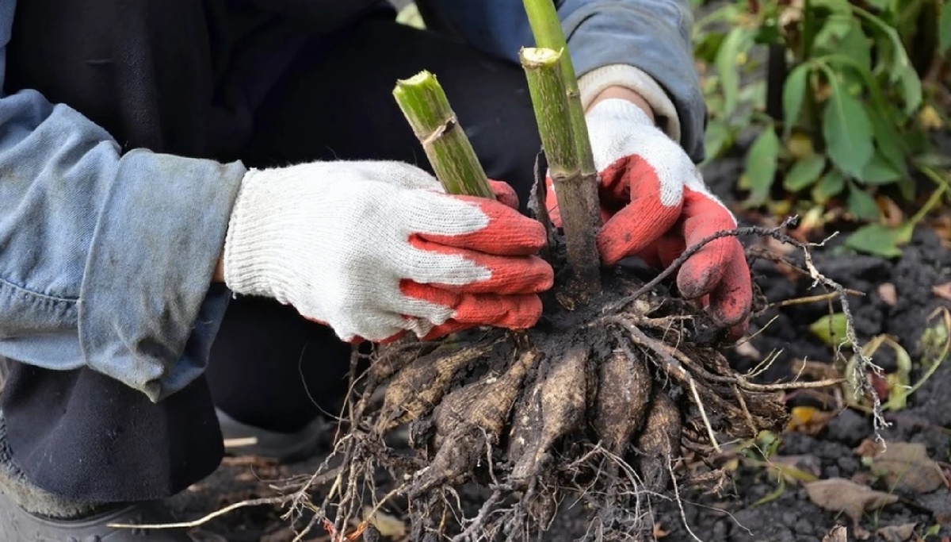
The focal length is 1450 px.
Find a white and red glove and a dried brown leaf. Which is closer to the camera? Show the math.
White and red glove: pixel (383, 250), depth ≈ 77.1 cm
Dried brown leaf: pixel (846, 497), depth ≈ 92.6 cm
Depths: 77.1 < 92.6
Closer: white and red glove
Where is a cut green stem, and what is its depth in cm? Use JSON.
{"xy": [565, 166], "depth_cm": 82.2}
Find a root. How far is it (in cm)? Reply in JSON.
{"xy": [547, 419], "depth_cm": 81.0}
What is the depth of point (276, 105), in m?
1.045
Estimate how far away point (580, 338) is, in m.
0.851
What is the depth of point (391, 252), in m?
0.773
